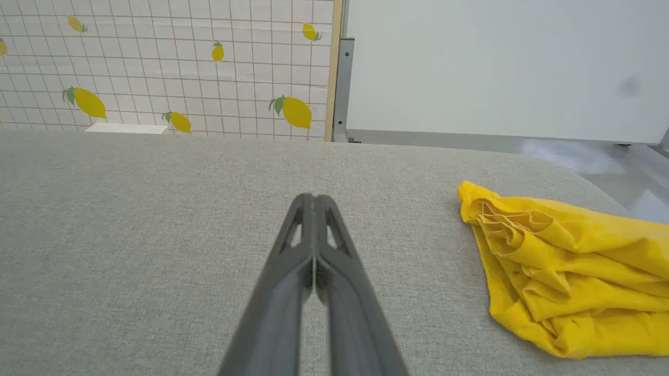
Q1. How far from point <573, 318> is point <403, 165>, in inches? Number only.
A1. 8.8

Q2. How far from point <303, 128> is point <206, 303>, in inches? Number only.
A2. 30.7

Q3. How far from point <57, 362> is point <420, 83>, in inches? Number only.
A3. 42.3

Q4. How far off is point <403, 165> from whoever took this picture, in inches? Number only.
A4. 15.9

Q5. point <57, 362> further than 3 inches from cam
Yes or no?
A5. Yes.

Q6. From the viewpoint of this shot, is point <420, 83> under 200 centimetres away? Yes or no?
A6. Yes.

